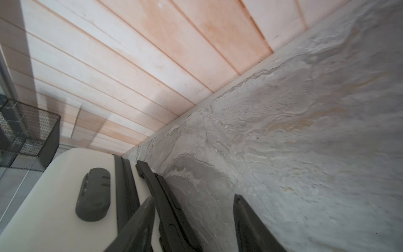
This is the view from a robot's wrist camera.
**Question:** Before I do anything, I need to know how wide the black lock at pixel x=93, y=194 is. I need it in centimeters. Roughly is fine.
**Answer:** approx. 4cm

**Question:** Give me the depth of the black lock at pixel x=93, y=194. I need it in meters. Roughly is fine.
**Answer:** approx. 0.18m

